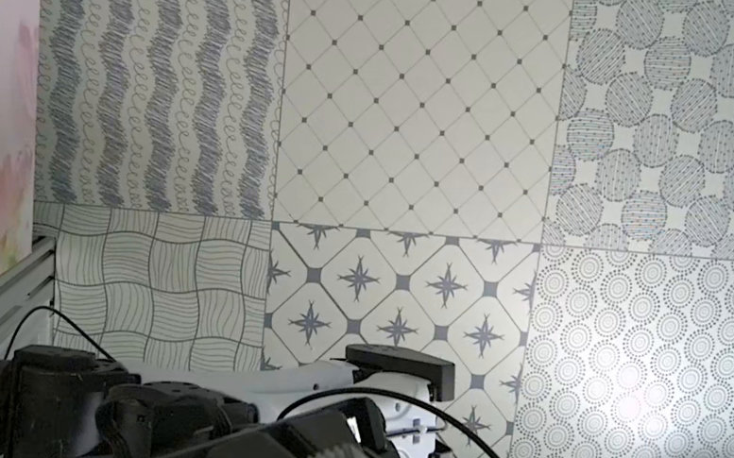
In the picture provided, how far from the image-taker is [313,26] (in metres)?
0.747

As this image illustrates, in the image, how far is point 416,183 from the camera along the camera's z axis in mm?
802

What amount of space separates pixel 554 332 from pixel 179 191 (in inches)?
20.28

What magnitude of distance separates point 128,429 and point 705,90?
78.8 cm

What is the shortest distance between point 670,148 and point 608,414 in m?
0.342

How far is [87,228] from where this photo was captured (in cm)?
75.3

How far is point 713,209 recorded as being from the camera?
0.866m

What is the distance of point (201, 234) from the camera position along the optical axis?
77.5 cm

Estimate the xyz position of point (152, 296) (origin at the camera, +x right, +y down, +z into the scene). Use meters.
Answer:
(-0.272, 0.077, 0.782)

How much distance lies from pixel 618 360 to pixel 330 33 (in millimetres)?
555

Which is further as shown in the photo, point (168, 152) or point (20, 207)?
point (168, 152)

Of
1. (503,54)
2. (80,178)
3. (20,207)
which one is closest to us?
(20,207)

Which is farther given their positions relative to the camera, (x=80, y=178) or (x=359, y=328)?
(x=359, y=328)

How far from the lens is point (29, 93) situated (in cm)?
62.5

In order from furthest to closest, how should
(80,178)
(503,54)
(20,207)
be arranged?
(503,54) > (80,178) > (20,207)

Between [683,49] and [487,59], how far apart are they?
0.250 meters

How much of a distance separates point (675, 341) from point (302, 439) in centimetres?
81.9

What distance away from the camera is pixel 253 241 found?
786mm

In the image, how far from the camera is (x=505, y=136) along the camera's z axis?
0.807m

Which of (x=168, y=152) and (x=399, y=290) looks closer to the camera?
(x=168, y=152)

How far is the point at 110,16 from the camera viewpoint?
0.709m

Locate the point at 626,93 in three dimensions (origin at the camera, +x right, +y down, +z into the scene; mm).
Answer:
(320, -162, 819)

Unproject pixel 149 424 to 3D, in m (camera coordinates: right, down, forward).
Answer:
(-0.116, 0.095, 0.331)
